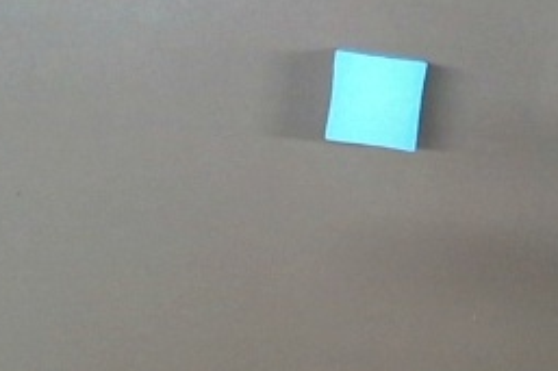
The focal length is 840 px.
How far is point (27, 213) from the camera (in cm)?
63.1
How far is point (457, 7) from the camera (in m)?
0.604
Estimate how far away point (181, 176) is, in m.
0.625
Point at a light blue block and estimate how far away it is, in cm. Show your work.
Pixel: (376, 92)
Opposite edges: (334, 95), (420, 106)
Apparent size = √((420 - 334)² + (106 - 95)²) = 87 px
True size ≈ 5.7 cm
Depth = focal length × true size / apparent size = 840 × 5.7 / 87 = 55.0 cm
